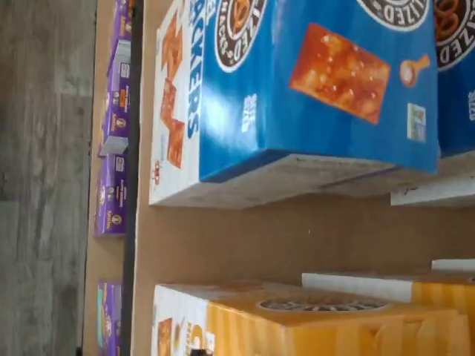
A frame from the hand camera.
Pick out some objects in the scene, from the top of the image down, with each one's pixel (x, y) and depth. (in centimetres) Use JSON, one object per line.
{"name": "blue cracker box", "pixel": [455, 19], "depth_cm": 22.5}
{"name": "purple snack box", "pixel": [122, 34], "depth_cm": 81.5}
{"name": "blue cracker box", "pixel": [257, 101], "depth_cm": 15.6}
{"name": "purple snack box", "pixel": [115, 124], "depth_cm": 78.9}
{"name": "purple snack box", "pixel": [110, 217], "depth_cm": 76.4}
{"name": "yellow cracker box", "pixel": [456, 291], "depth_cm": 22.8}
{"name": "purple snack box", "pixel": [109, 297], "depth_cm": 78.1}
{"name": "yellow cracker box", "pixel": [249, 319], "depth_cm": 16.1}

